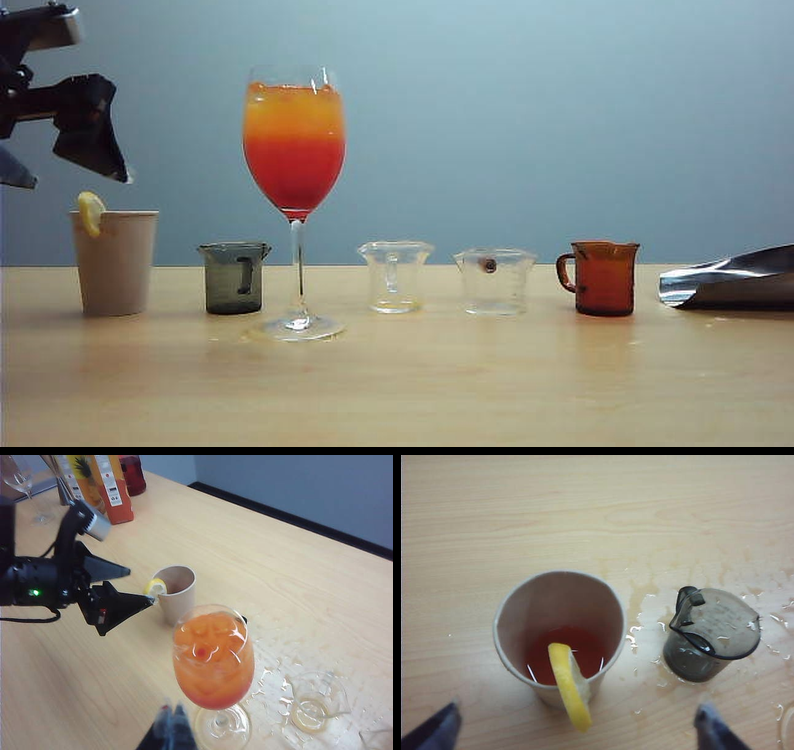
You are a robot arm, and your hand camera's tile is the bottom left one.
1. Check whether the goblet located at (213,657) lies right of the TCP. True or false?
True.
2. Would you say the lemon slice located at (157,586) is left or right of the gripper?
Pretty sure it's left.
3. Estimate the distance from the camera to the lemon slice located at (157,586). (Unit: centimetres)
About 43.1 centimetres from the camera.
